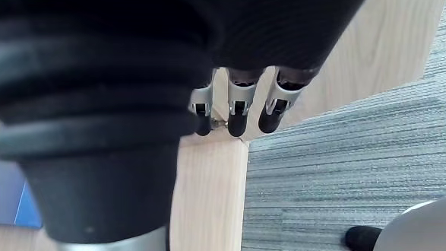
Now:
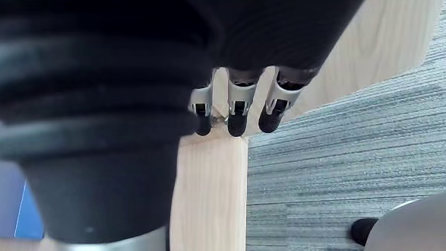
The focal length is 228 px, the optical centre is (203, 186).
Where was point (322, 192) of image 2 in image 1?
[318, 199]
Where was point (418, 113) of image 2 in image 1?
[416, 125]
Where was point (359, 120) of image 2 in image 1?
[358, 130]
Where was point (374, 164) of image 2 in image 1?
[370, 174]
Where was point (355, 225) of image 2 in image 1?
[349, 232]
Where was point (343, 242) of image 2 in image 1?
[336, 249]
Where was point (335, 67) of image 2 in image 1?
[334, 76]
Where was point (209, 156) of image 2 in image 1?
[209, 158]
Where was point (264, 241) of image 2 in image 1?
[258, 244]
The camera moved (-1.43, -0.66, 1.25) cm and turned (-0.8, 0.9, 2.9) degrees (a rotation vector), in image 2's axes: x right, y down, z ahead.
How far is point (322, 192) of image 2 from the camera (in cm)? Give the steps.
Same point in image 1: (318, 199)
Lens distortion: small
Without the rotation = (318, 199) rotated by (0.8, -0.9, -2.9) degrees = (314, 190)
Parallax in x = 314 − 322 = -8 px, too small to triangulate
Estimated depth ≈ 57.3 cm
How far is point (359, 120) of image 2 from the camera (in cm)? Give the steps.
Same point in image 1: (358, 130)
Lens distortion: small
Without the rotation = (358, 130) rotated by (0.8, -0.9, -2.9) degrees = (350, 120)
Parallax in x = 350 − 359 = -9 px, too small to triangulate
Estimated depth ≈ 56.6 cm
